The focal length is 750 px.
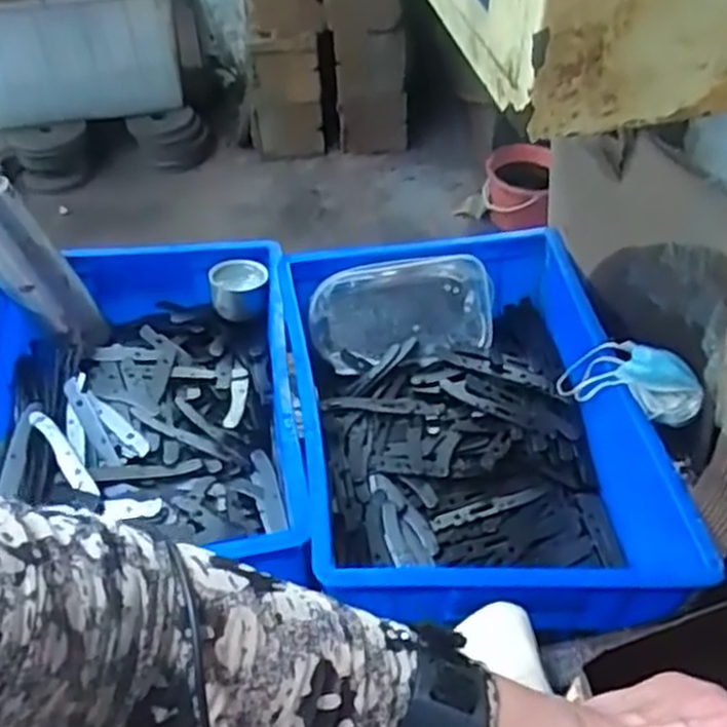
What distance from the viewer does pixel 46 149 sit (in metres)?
2.146

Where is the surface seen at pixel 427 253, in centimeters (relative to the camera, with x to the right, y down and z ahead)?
(6.9, -11.9, 81.3)

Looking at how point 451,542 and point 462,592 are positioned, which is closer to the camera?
point 462,592

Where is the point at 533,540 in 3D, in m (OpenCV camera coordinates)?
(0.156, 0.162, 0.690)

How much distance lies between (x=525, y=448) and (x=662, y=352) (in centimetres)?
16.1

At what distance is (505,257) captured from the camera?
2.756 ft

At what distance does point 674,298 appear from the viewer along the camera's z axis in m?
0.655

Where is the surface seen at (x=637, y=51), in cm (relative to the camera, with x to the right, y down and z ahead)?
(15.6, -17.7, 42.8)

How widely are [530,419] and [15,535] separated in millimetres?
578

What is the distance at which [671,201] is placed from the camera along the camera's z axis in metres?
0.616

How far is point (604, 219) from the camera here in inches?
28.15

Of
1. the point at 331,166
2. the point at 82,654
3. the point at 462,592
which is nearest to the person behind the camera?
the point at 82,654

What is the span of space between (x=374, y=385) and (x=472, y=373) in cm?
10.4

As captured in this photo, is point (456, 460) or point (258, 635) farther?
point (456, 460)

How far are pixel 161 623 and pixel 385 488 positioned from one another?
0.455m

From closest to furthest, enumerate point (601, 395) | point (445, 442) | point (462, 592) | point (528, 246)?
point (462, 592) < point (601, 395) < point (445, 442) < point (528, 246)

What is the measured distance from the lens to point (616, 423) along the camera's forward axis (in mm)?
664

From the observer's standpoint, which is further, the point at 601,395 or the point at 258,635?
the point at 601,395

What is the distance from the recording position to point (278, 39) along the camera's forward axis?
2094mm

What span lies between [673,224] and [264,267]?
1.351 feet

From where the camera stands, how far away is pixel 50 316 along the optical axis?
762 mm

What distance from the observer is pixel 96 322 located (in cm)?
78.4

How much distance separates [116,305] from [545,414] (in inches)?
18.78
